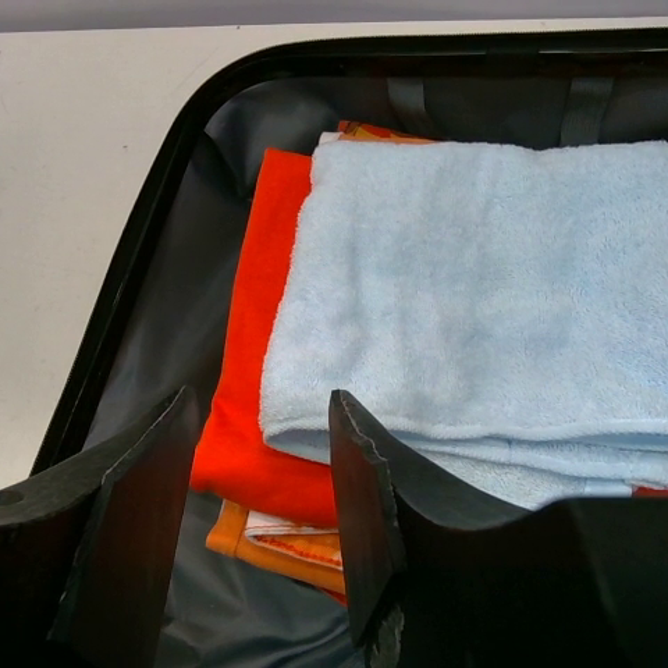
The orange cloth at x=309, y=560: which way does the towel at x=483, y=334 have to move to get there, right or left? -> Left.
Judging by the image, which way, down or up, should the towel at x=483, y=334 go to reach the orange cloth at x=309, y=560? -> Down.
